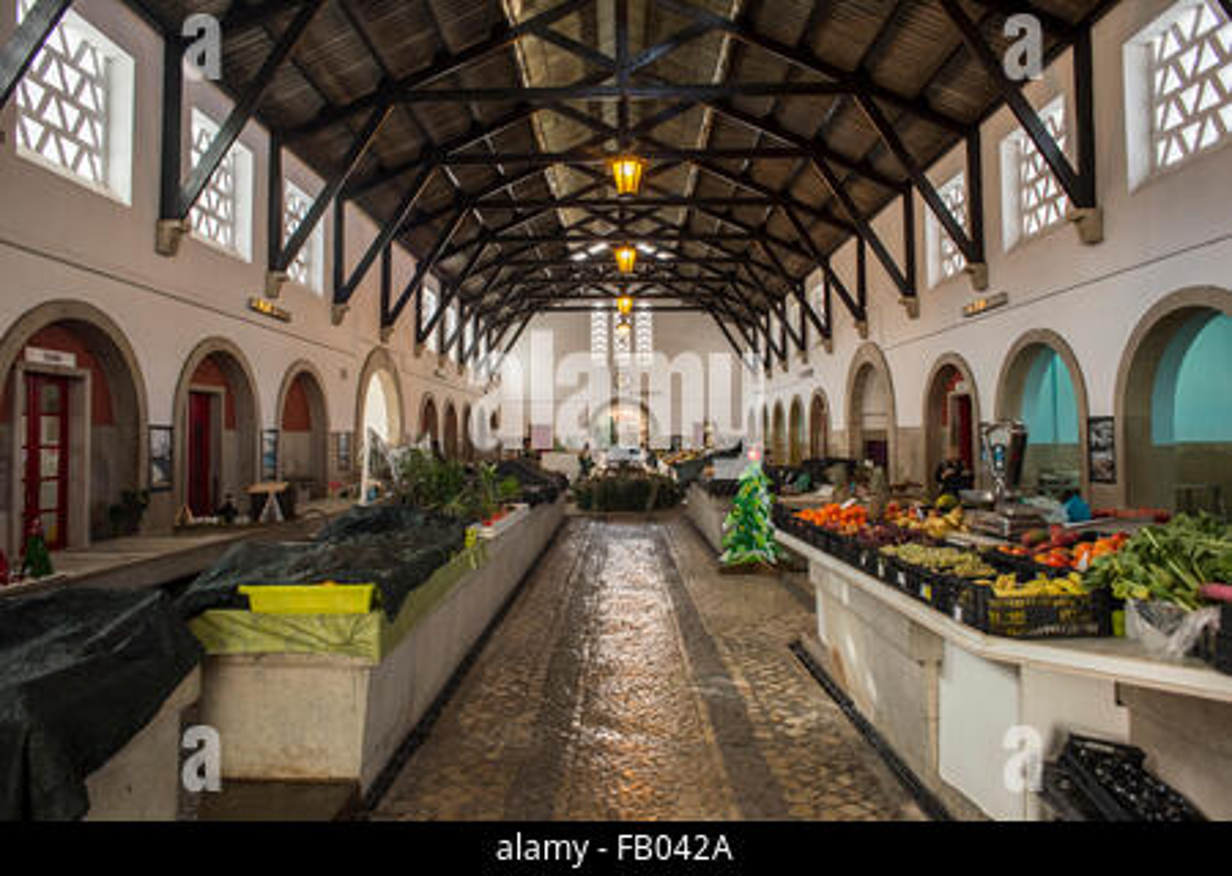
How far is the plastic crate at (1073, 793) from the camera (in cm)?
215.4
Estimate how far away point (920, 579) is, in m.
2.84
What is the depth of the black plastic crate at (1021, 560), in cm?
292.3
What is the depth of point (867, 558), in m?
3.48
